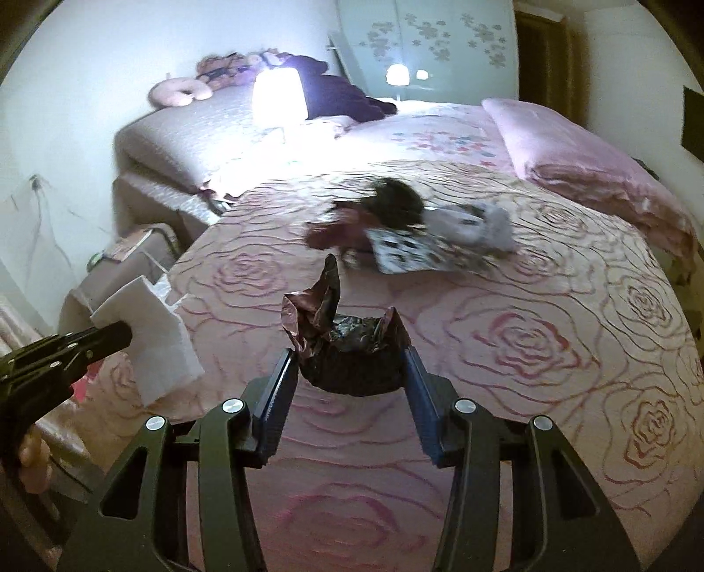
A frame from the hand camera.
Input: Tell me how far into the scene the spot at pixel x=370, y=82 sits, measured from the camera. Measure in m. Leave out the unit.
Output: 2.72
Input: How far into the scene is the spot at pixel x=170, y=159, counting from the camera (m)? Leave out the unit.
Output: 0.78
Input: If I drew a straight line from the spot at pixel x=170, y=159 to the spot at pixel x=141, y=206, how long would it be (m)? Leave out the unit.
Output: 0.25
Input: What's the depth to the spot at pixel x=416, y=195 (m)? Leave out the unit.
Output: 0.23
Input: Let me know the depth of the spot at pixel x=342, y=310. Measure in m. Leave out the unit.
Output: 0.19
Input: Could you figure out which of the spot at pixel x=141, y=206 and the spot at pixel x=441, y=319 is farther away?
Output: spot at pixel x=141, y=206
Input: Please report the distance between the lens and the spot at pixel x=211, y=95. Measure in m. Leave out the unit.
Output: 0.98
